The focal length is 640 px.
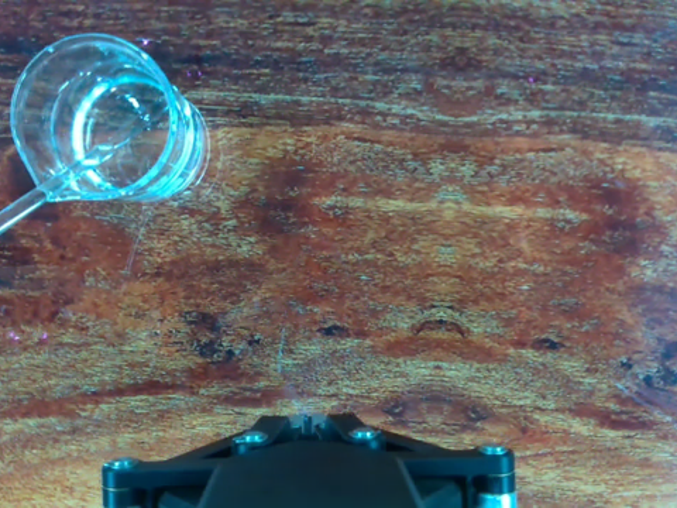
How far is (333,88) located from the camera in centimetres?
44.2

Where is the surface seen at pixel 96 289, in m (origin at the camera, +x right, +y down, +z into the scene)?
(-0.170, 0.025, 0.442)

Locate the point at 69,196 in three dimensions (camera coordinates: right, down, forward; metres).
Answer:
(-0.142, -0.030, 0.332)

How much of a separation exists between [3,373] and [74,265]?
0.300 ft

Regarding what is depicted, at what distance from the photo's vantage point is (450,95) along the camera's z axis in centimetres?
44.6

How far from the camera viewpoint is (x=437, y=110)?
17.56 inches

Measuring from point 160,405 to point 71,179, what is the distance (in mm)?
183

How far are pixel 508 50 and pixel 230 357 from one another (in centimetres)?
28.8

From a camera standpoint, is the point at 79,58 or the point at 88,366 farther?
the point at 88,366

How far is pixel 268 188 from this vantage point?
444mm

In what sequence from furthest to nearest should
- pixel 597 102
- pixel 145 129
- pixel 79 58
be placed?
pixel 597 102 > pixel 145 129 > pixel 79 58

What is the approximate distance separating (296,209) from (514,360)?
18.7 centimetres

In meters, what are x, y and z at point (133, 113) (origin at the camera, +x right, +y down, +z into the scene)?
(-0.136, -0.093, 0.420)

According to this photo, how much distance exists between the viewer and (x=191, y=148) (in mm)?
394

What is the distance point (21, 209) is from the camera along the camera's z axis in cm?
43.3

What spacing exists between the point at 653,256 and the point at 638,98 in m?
0.11

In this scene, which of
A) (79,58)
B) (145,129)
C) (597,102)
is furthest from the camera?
(597,102)

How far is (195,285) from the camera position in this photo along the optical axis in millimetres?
445

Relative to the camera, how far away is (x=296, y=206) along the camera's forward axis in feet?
1.46

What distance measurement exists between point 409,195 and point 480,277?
2.99 inches

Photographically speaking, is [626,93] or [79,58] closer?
[79,58]

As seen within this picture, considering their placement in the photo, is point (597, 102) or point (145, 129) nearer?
point (145, 129)

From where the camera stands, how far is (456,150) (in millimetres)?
448
